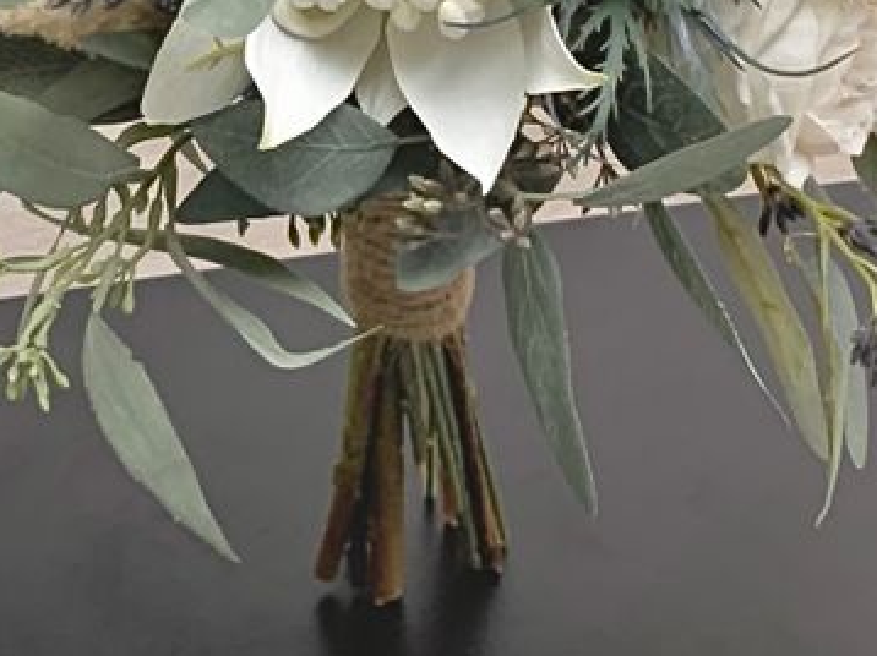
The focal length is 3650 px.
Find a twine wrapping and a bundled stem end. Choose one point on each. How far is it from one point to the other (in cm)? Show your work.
Twine wrapping: pixel (385, 287), depth ≈ 86.1 cm
Bundled stem end: pixel (405, 419), depth ≈ 88.9 cm
Difference across the image ≈ 3.5 cm
Depth difference = 88.9 − 86.1 = 2.8 cm
Total distance = √(difference across the image² + depth difference²) = √(3.5² + 2.8²) = 4.5 cm
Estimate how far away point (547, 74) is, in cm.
71.9
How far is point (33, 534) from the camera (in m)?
0.935
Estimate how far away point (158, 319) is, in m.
1.020
